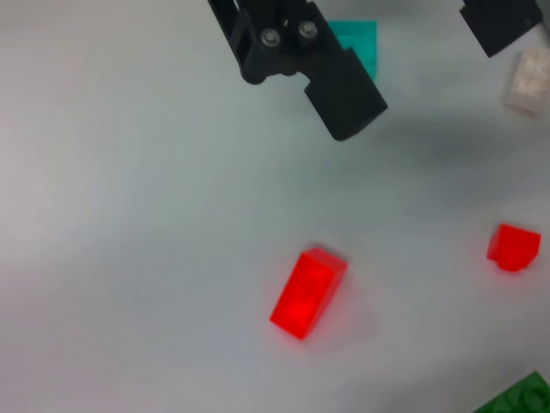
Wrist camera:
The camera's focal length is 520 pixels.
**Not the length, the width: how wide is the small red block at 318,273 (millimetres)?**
Somewhere near 18 mm.

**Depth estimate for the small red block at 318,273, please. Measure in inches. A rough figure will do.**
The camera is 8 in from the small red block at 318,273.

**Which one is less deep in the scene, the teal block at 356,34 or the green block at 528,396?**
The green block, it seems.

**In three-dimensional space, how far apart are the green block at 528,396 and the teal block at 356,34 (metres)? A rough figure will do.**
I'd say 0.18 m.

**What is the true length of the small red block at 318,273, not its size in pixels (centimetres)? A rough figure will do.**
Estimated 4 cm.

